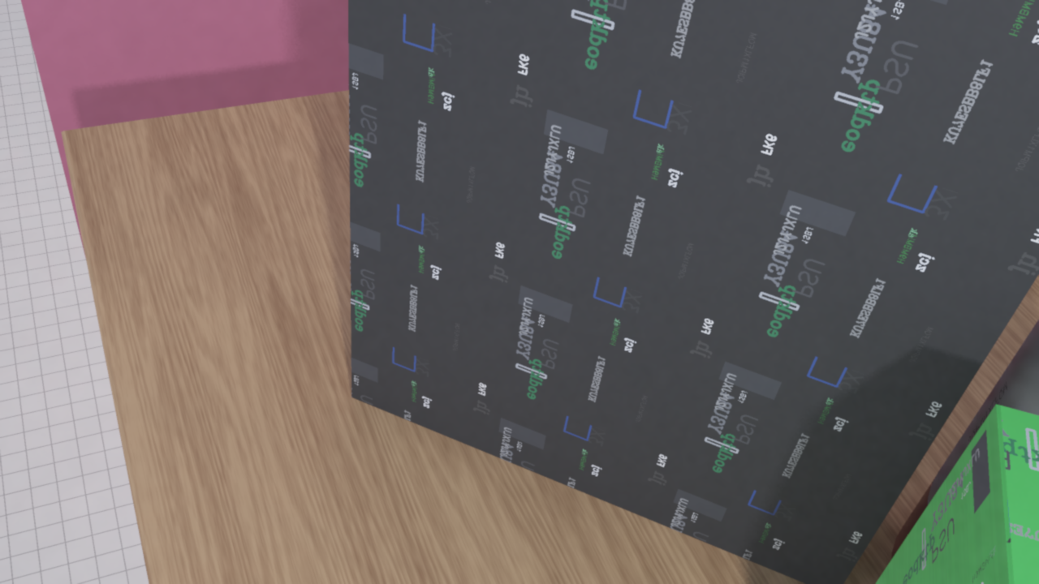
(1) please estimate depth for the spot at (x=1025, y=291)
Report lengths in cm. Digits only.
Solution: 30
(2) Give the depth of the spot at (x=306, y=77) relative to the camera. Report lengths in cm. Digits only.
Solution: 83
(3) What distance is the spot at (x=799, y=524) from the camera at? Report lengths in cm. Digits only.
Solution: 40
